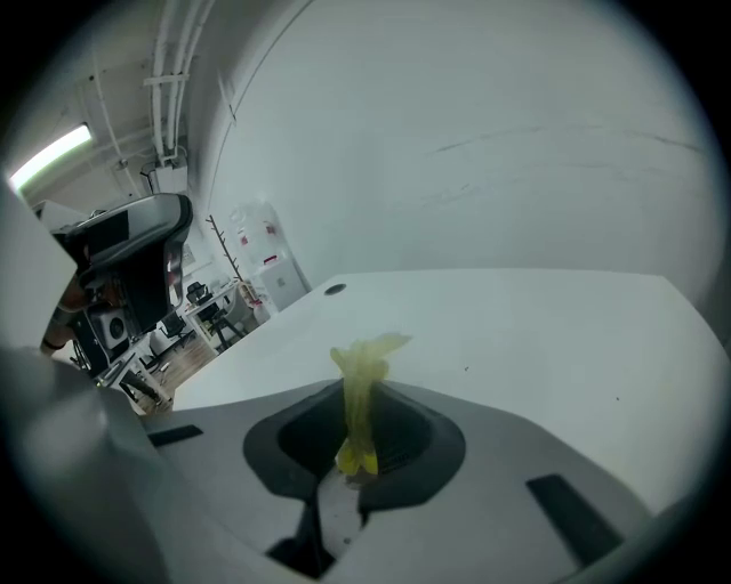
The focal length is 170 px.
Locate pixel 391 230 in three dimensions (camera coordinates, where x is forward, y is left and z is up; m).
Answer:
(0.686, -0.112, 0.253)

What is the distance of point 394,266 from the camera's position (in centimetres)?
76.3

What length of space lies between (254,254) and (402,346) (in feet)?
4.238

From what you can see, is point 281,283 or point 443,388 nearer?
point 443,388

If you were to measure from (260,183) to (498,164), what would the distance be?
1388mm

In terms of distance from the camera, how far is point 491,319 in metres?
0.200

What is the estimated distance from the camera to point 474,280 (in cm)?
30.0

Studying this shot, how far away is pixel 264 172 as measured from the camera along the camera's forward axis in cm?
95.1

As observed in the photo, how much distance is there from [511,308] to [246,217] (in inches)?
56.15

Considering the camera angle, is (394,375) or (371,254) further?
(371,254)

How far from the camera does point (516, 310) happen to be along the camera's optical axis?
19.3 centimetres

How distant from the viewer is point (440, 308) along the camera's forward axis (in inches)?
10.33

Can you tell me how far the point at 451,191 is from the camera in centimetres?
48.0

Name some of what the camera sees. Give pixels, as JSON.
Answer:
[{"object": "cloth", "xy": [363, 357]}]

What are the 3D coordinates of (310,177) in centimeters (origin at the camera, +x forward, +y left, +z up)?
(77.3, 27.7, 59.2)

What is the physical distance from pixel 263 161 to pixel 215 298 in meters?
1.994

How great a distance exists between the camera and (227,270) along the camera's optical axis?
336.4cm

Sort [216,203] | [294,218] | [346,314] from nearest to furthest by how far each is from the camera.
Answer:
1. [346,314]
2. [294,218]
3. [216,203]
